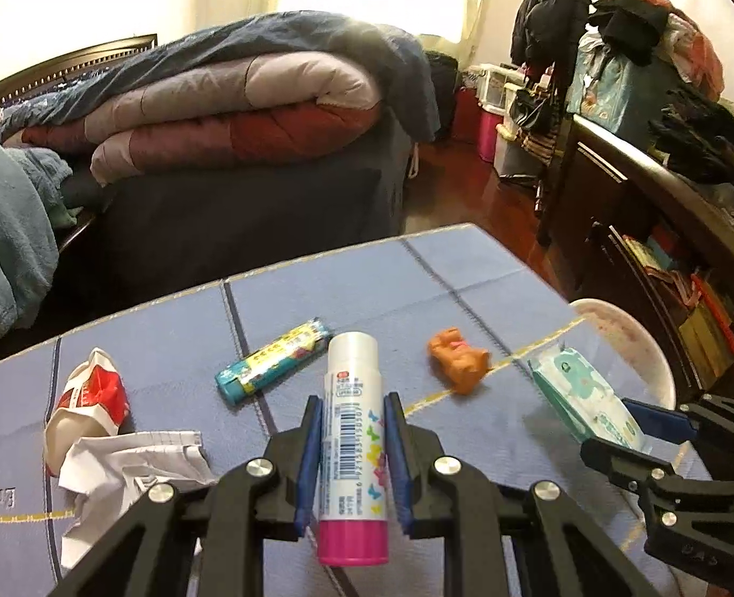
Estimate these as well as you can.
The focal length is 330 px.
I'd like to know the distance between the teal printed wrapper tube at <274, 364> and the crumpled white paper at <135, 463>. Reply in plain English.
=> Estimated: 100 mm.
Range to the surface at <222, 96>? Reply in plain English.
=> I'd say 382 mm.
Looking at this photo, what's the depth of the crumpled white paper at <135, 463>? Reply in plain English.
=> Looks like 108 mm.
I'm trying to tell which is farther from the camera, the surface at <633, 247> or the surface at <603, 255>. Reply in plain English.
=> The surface at <603, 255>.
the surface at <284, 175> vs the teal printed wrapper tube at <274, 364>, which is further away
Reply in plain English.
=> I'd go with the surface at <284, 175>.
What's the spatial distance between the surface at <284, 175> and the surface at <585, 396>? Reply in plain English.
=> Approximately 456 mm.
